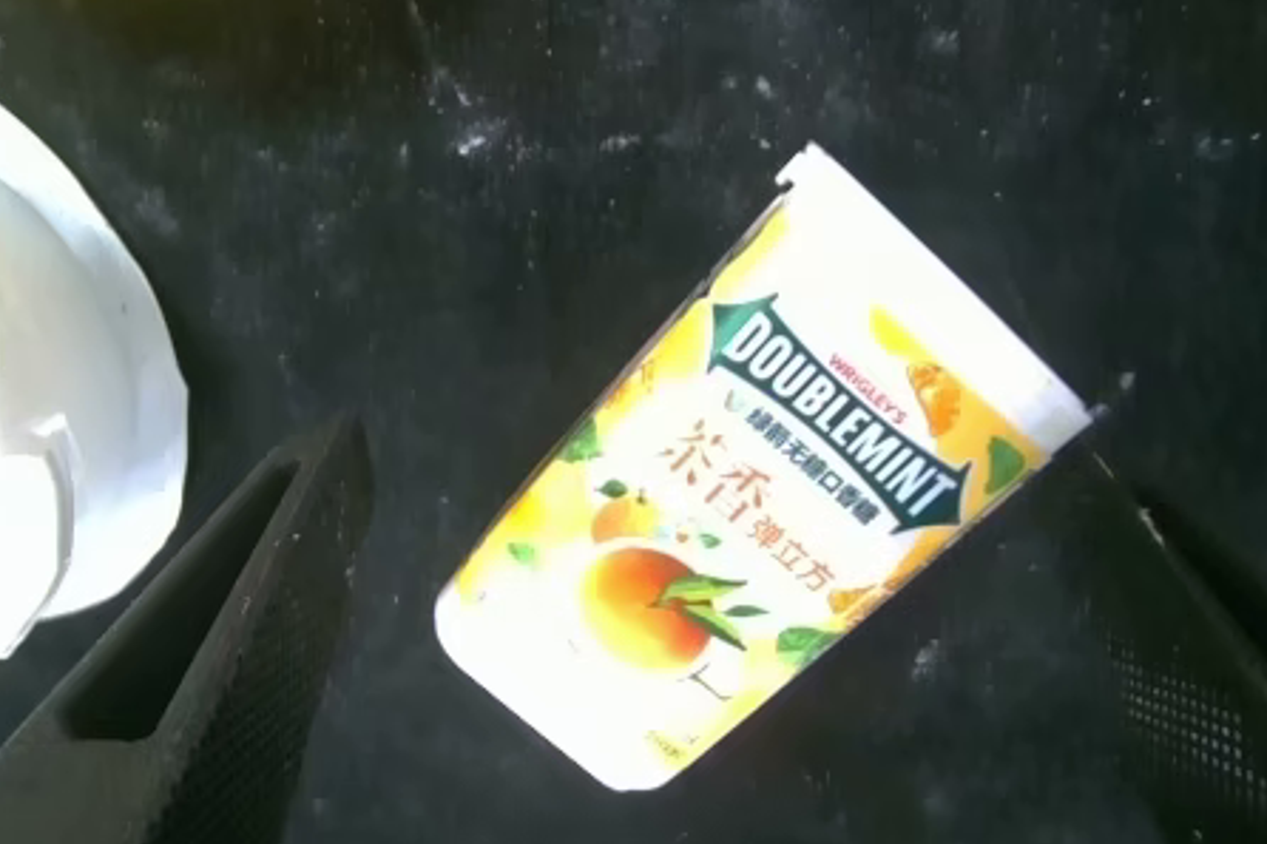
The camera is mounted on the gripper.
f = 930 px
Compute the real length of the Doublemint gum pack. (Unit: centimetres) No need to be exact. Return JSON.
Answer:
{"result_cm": 8}
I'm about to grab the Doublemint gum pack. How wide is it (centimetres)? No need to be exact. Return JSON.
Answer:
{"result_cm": 4}
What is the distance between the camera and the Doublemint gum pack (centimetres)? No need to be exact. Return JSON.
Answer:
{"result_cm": 11}
